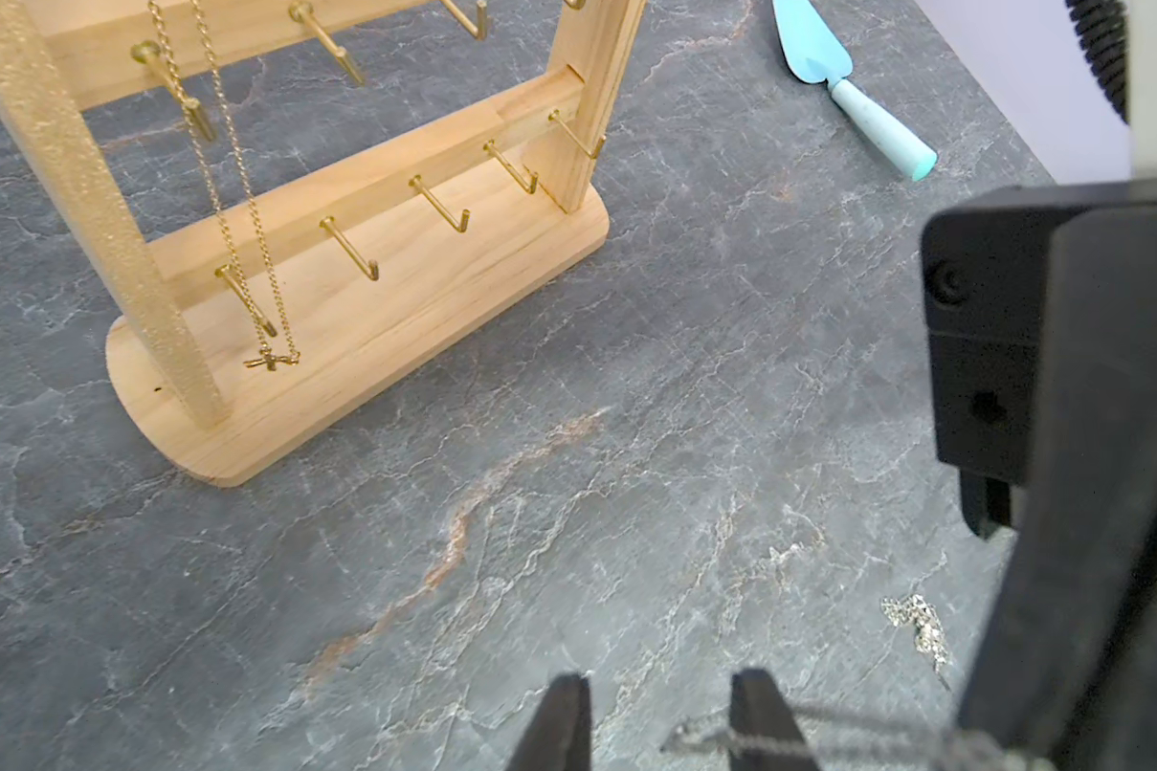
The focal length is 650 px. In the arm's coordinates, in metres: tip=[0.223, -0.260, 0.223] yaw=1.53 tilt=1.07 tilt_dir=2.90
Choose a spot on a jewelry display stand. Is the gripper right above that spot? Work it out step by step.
Jewelry display stand: pixel (359, 334)
Spot straight below the gripper: (479, 754)
Error right in the picture ≈ -0.081 m
Error up in the picture ≈ 0.164 m
Picture right, in the arm's axes = (cos(yaw), sin(yaw)) = (cos(1.53), sin(1.53)) = (0.041, 0.999)
Picture up, in the arm's axes = (-sin(yaw), cos(yaw)) = (-0.999, 0.041)
Move = error right · picture right + error up · picture up = -0.081 · (0.041, 0.999) + 0.164 · (-0.999, 0.041) = (-0.167, -0.074) m
Target = tip + move = (0.223, -0.260) + (-0.167, -0.074) = (0.056, -0.334) m
Distance to move = √((-0.167)² + (-0.074)²) = 0.183 m
Lined up (within 0.02 m)? 0.183 ≥ 0.02, so no
